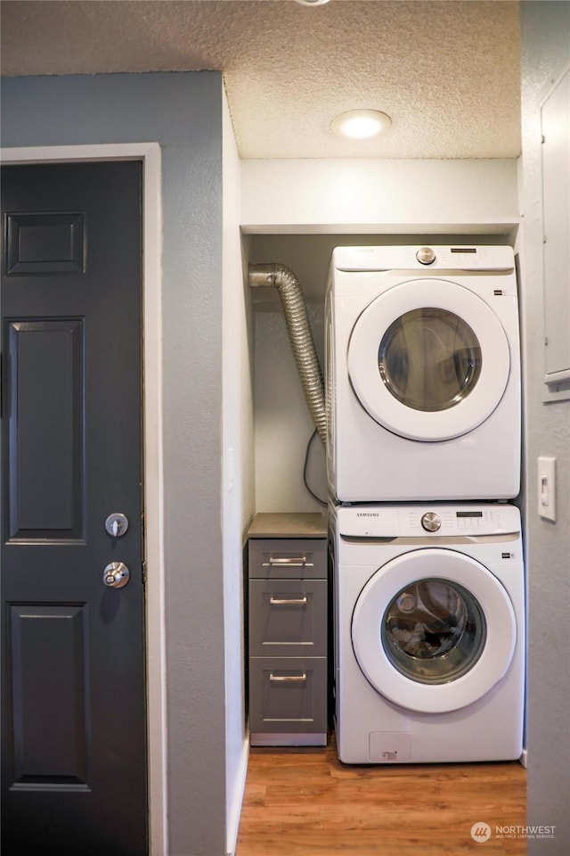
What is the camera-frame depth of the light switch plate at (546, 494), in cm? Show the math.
Edges: (546, 456), (546, 521)
Physical size across the line of sight ~ 13.4 cm
Size in the image = 521 - 456 = 65 px
Focal length ~ 530 px
Distance = focal length * physical size / size in the image = 530 * 13.4 / 65 = 109.3 cm
